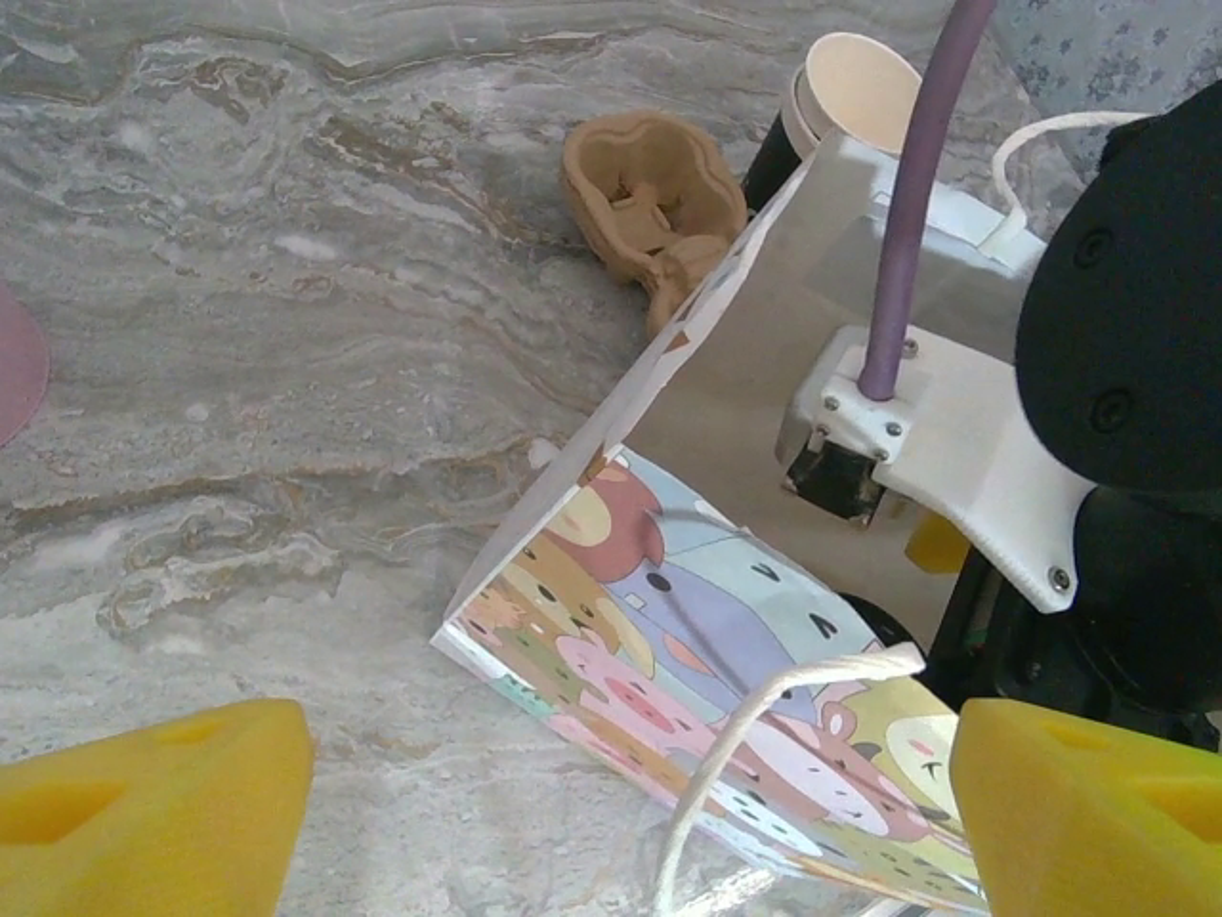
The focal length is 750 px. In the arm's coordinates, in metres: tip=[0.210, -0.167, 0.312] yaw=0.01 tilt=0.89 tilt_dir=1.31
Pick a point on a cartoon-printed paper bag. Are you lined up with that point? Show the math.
Cartoon-printed paper bag: pixel (659, 574)
Where the gripper would land if it went straight down: (436, 768)
Offset right in the image ≈ 0.025 m
Offset up in the image ≈ 0.038 m
Image right, in the arm's axes = (cos(yaw), sin(yaw)) = (cos(0.01), sin(0.01)) = (1.000, 0.010)
Image up, in the arm's axes = (-sin(yaw), cos(yaw)) = (-0.010, 1.000)
Move = offset right · image right + offset up · image up = 0.025 · (1.000, 0.010) + 0.038 · (-0.010, 1.000) = (0.025, 0.038) m
Target = tip + move = (0.210, -0.167) + (0.025, 0.038) = (0.235, -0.129) m
Distance to move = √(0.025² + 0.038²) = 0.045 m
Lined up (within 0.02 m)? 0.045 ≥ 0.02, so no
